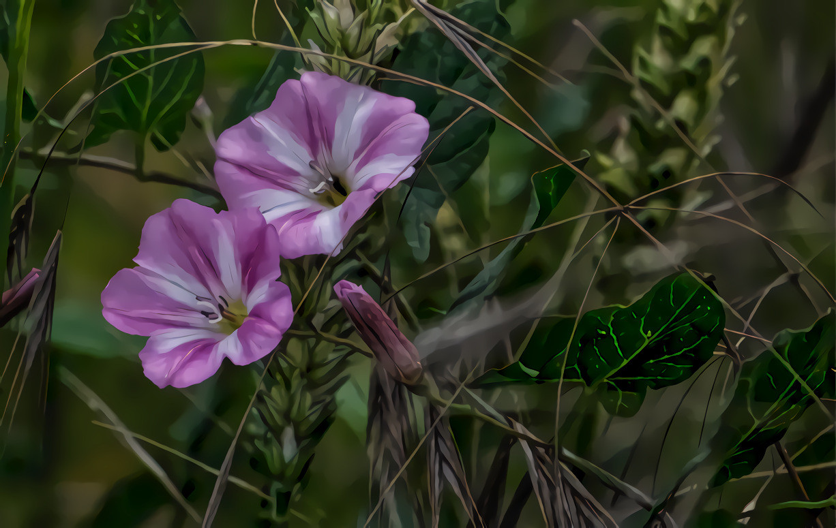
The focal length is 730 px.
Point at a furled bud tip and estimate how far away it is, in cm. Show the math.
Pixel: (380, 333)
Edge pixels: (339, 281), (416, 381)
Span in the image = √((416 - 339)² + (381 - 281)²) = 126 px
Actual span ≈ 1.5 cm
Distance = focal length · actual span / span in the image = 730 · 1.5 / 126 = 8.7 cm
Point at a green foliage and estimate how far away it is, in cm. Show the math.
Pixel: (626, 345)
Edge pixels: (477, 382), (725, 317)
Span in the image = √((725 - 477)² + (382 - 317)²) = 256 px
Actual span ≈ 3.0 cm
Distance = focal length · actual span / span in the image = 730 · 3.0 / 256 = 8.6 cm
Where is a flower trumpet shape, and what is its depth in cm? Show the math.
Pixel: (318, 159)
Edge pixels: (225, 199), (419, 115)
Span in the image = √((419 - 225)² + (199 - 115)²) = 211 px
Actual span ≈ 2.6 cm
Distance = focal length · actual span / span in the image = 730 · 2.6 / 211 = 9.0 cm
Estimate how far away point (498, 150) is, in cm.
9.4
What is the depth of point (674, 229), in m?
0.091
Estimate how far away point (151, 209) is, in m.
0.094
